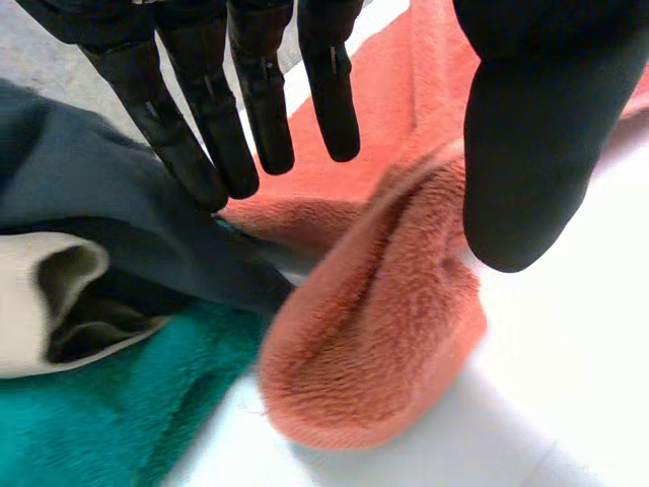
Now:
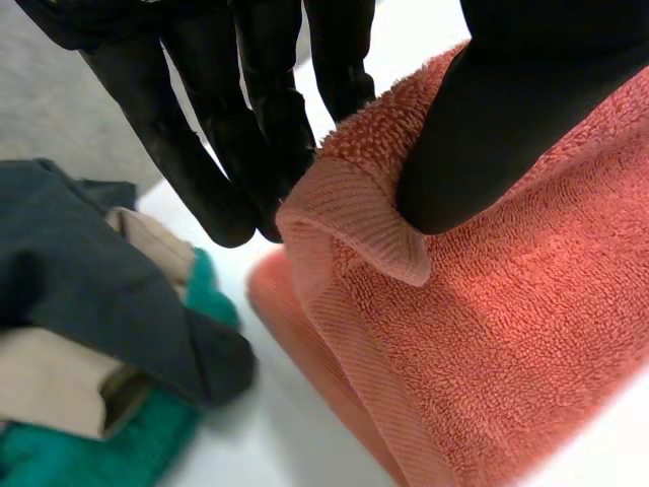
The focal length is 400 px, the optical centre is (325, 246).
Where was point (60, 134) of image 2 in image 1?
[82, 100]
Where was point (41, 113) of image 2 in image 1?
[62, 77]
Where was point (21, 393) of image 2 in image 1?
out of view
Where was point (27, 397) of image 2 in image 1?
out of view
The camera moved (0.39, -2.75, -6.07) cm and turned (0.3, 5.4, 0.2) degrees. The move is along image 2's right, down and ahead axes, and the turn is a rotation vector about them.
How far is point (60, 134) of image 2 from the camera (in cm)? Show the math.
Match in image 1: (82, 100)
Lens distortion: small
Without the rotation = (82, 100) rotated by (-0.3, -5.4, -0.2) degrees = (27, 94)
Shift in y = 94 − 134 = -40 px
Pixels from centre = 94 − 246 = -152 px
Depth = (focal length × move down − pixels from centre × move ahead) / shift = (400 × (-2.75) − (-152) × (-6.07)) / (-40) = (-1100 − 922.64) / (-40) = -2022.64 / (-40) = 50.6 cm
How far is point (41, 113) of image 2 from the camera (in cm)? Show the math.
Match in image 1: (62, 77)
Lens distortion: small
Without the rotation = (62, 77) rotated by (-0.3, -5.4, -0.2) degrees = (4, 69)
Shift in y = 69 − 113 = -44 px
Pixels from centre = 69 − 246 = -177 px
Depth = (focal length × move down − pixels from centre × move ahead) / shift = (400 × (-2.75) − (-177) × (-6.07)) / (-44) = (-1100 − 1074.39) / (-44) = -2174.39 / (-44) = 49.4 cm
